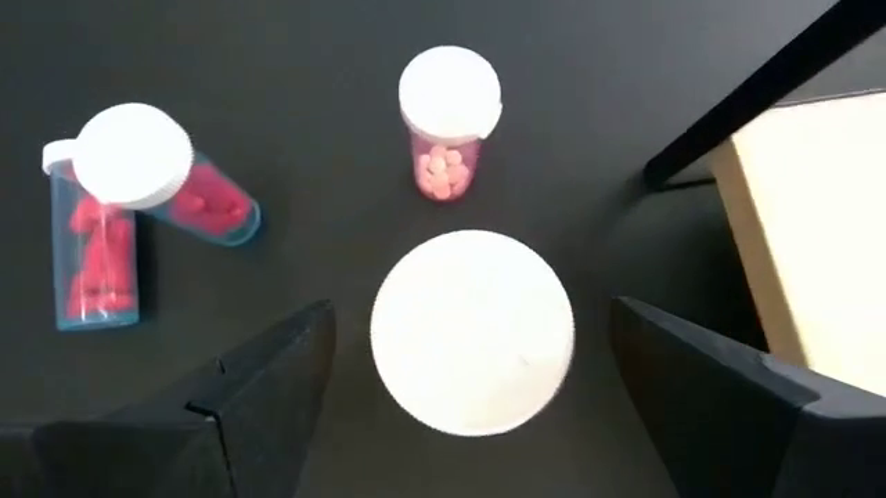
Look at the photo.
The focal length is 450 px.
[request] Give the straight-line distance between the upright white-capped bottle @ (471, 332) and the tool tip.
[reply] 0.9 centimeters.
